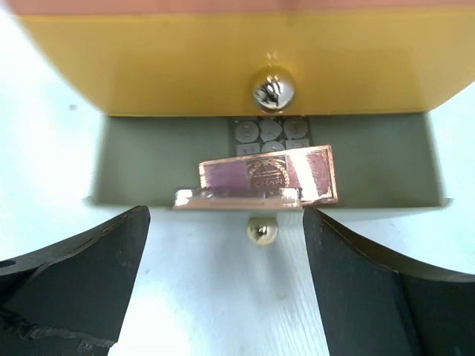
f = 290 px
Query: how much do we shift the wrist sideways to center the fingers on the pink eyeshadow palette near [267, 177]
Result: Taken left-right from the claw, the pink eyeshadow palette near [267, 177] is located 2.8 centimeters right.
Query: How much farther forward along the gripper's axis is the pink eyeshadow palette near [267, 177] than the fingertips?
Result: To be level with the pink eyeshadow palette near [267, 177], the gripper must still advance 5.6 centimeters.
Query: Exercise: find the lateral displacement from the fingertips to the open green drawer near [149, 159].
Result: Seen from the wrist camera, the open green drawer near [149, 159] is offset from the fingertips by 5.9 centimeters left.
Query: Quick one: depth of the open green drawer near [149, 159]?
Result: The photo places the open green drawer near [149, 159] at a depth of 21.3 centimeters.
